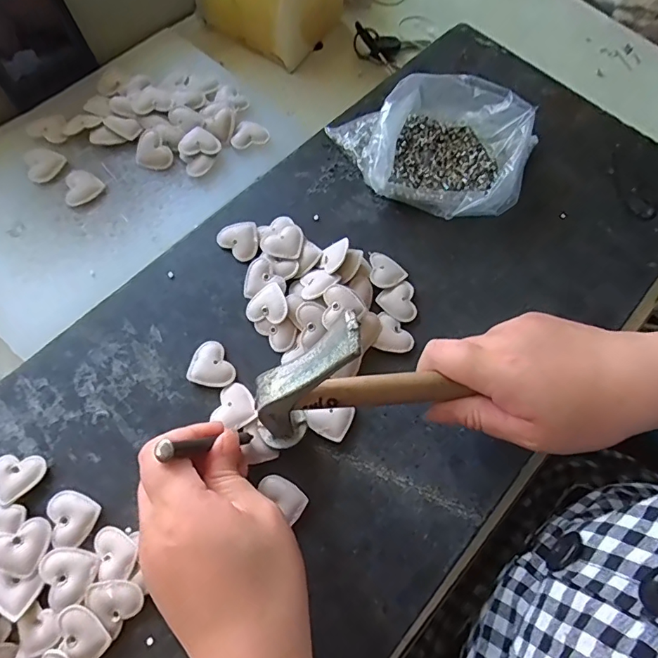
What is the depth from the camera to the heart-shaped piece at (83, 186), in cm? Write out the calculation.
Edge pixels: (66, 186), (105, 186)
Real size across the view ~ 3.2 cm
Apparent size = 105 - 66 = 39 px
Focal length ~ 460 px
Distance = focal length * real size / apparent size = 460 * 3.2 / 39 = 37.7 cm
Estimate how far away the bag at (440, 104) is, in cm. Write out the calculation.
Edge pixels: (328, 137), (537, 137)
Real size across the view ~ 17.2 cm
Apparent size = 537 - 328 = 209 px
Distance = focal length * real size / apparent size = 460 * 17.2 / 209 = 37.9 cm
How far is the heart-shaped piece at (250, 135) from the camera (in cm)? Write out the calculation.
Edge pixels: (230, 139), (269, 138)
Real size across the view ~ 3.5 cm
Apparent size = sqrt((269 - 230)**2 + (139 - 138)**2) = 39 px
Distance = focal length * real size / apparent size = 460 * 3.5 / 39 = 41.3 cm
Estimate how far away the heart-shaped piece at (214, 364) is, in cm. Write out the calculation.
Edge pixels: (186, 374), (236, 374)
Real size across the view ~ 3.5 cm
Apparent size = 236 - 186 = 50 px
Distance = focal length * real size / apparent size = 460 * 3.5 / 50 = 32.2 cm
